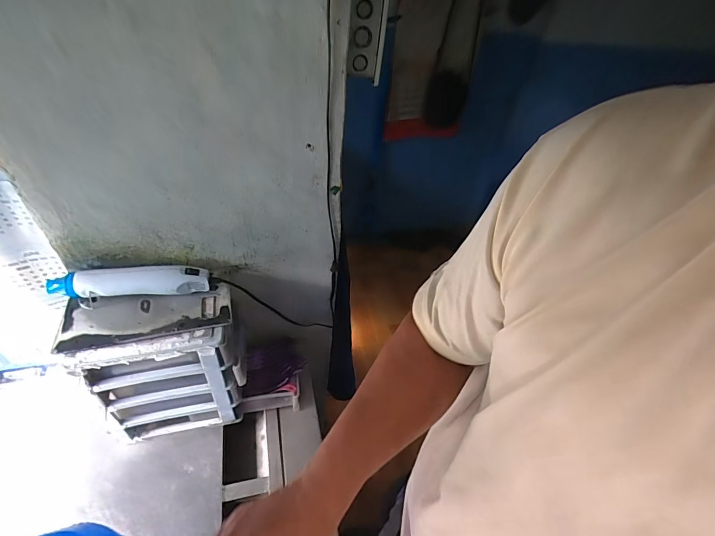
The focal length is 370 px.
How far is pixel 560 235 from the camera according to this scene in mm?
217

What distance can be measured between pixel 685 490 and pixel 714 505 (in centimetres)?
1.0

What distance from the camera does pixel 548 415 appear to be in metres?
0.220

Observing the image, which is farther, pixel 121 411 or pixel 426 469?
pixel 121 411

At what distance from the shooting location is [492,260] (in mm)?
263

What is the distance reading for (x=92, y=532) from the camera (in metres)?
0.301

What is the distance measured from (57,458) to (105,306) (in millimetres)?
335

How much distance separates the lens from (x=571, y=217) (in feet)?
0.694

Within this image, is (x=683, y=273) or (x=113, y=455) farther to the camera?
(x=113, y=455)

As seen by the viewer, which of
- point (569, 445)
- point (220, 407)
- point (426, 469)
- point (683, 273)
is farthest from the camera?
point (220, 407)

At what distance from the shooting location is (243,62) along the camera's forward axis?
0.448 meters

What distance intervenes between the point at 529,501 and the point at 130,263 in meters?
0.628

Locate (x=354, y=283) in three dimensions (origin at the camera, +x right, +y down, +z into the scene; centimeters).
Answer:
(-1.6, 8.1, 189.8)

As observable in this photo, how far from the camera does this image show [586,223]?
0.670 ft

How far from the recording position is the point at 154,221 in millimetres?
567

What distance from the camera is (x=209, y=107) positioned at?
1.550 ft

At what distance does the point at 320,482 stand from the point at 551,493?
0.186m

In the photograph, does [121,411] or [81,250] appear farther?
[121,411]

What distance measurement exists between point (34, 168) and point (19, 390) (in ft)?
1.797

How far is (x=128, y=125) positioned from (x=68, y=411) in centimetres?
61.0

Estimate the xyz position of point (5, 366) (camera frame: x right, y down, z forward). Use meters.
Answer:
(-0.731, 0.204, 0.763)

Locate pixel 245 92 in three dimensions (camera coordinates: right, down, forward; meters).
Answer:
(-0.144, -0.225, 0.471)

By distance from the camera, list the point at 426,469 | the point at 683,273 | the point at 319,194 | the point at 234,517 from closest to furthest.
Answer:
1. the point at 683,273
2. the point at 234,517
3. the point at 426,469
4. the point at 319,194
